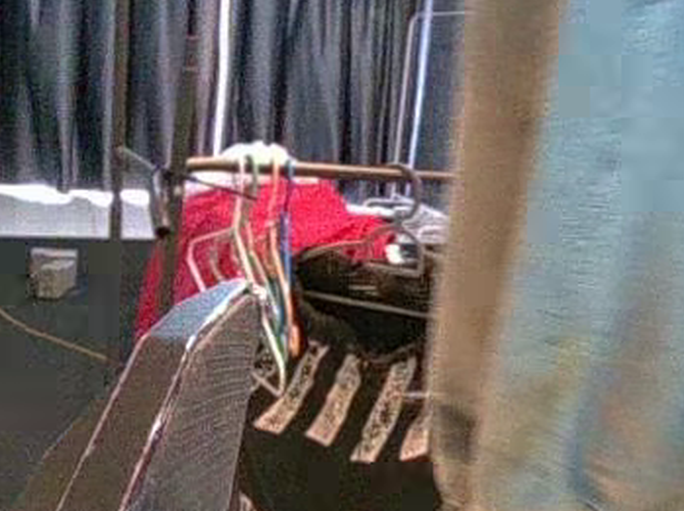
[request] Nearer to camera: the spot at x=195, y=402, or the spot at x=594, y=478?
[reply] spot at x=195, y=402
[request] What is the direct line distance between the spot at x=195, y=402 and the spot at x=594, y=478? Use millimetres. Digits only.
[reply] 70
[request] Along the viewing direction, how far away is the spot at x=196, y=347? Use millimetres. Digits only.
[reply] 90
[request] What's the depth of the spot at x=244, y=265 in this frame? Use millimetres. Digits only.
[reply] 933
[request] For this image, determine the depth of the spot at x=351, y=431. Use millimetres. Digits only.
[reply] 981
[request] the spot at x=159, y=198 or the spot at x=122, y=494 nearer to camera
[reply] spot at x=122, y=494
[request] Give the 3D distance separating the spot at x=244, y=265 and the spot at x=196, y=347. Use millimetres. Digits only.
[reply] 848
